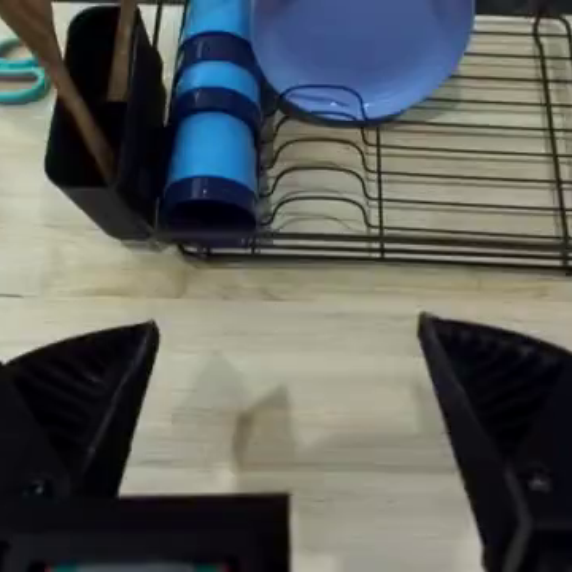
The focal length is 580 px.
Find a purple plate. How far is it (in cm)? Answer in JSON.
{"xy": [361, 50], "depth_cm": 49.4}
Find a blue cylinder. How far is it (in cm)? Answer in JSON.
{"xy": [212, 119], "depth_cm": 45.3}
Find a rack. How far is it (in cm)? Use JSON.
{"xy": [464, 177], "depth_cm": 53.9}
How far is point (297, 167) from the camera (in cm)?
53.9
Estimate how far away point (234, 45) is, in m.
0.475
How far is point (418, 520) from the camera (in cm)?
43.9
